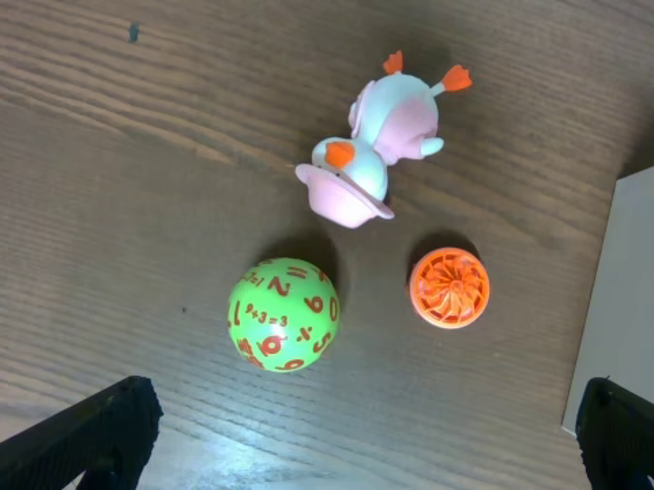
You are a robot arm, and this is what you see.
**Which way does the green numbered ball slide in the picture if it's pulled toward the pink duck toy, right or left?**
Right.

**Moving the center of a region of interest from the green numbered ball over to the pink duck toy, is the horizontal move to the left or right?**
Right.

**If you slide a card upward over the picture from the bottom, which of the pink duck toy or the green numbered ball disappears later?**
The pink duck toy.

